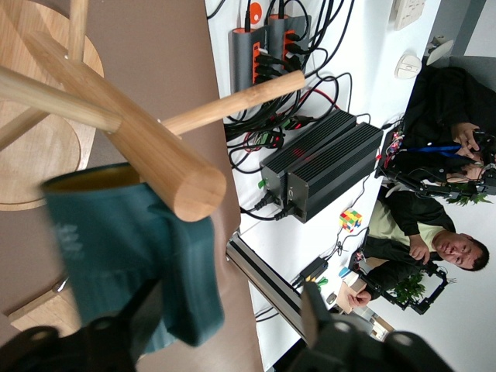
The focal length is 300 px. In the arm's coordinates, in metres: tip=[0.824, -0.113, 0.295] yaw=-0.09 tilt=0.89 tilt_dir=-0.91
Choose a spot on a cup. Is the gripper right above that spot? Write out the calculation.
Cup: at (109, 232)
Where the gripper would land: (73, 121)
Offset right in the picture ≈ -0.036 m, ignoring height (the point only appears right of the landing spot because of the viewpoint)
Offset up in the picture ≈ 0.051 m, ignoring height (the point only appears below the landing spot because of the viewpoint)
Picture right, in the arm's axes = (cos(yaw), sin(yaw)) = (cos(-0.09), sin(-0.09)) = (0.996, -0.090)
Picture up, in the arm's axes = (-sin(yaw), cos(yaw)) = (0.090, 0.996)
Move = offset right · picture right + offset up · picture up = -0.036 · (0.996, -0.090) + 0.051 · (0.090, 0.996) = (-0.031, 0.054) m
Target = tip + move = (0.824, -0.113) + (-0.031, 0.054) = (0.793, -0.059) m
Distance to move = √((-0.031)² + 0.054²) = 0.062 m
Lined up (within 0.02 m)? 0.062 ≥ 0.02, so no
